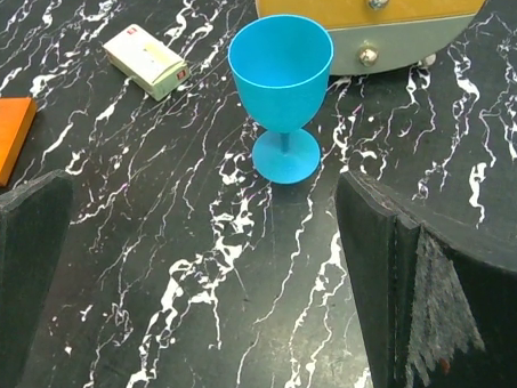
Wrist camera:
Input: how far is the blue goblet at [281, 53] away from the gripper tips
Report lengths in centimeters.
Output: 27.9 cm, roughly.
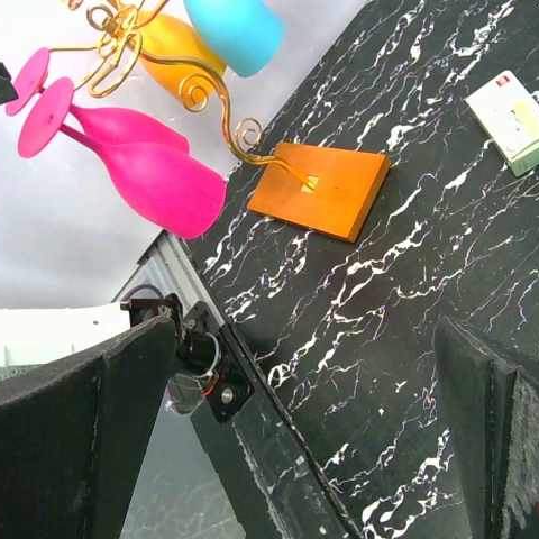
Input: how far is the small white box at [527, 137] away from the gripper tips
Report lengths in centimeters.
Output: 39.3 cm, roughly.
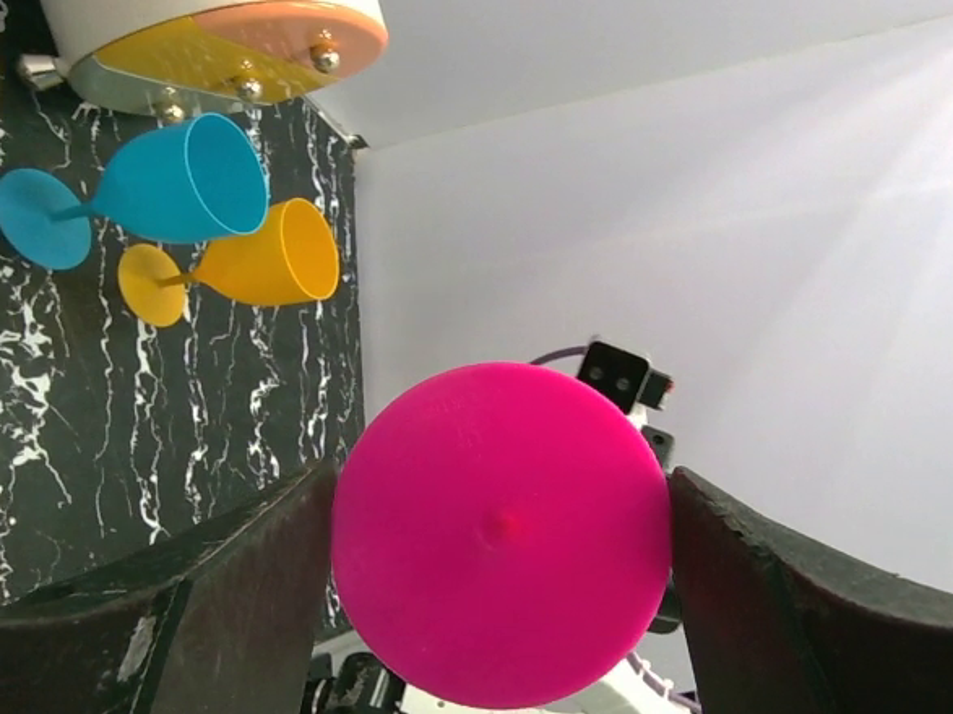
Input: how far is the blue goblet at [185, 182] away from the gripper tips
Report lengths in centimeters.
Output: 35.3 cm, roughly.
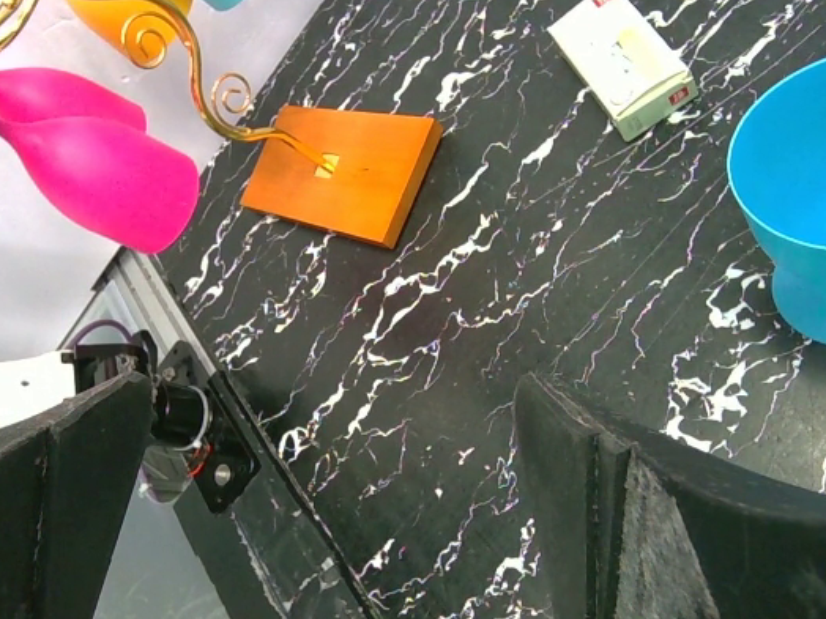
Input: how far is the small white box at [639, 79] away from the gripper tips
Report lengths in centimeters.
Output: 37.5 cm, roughly.
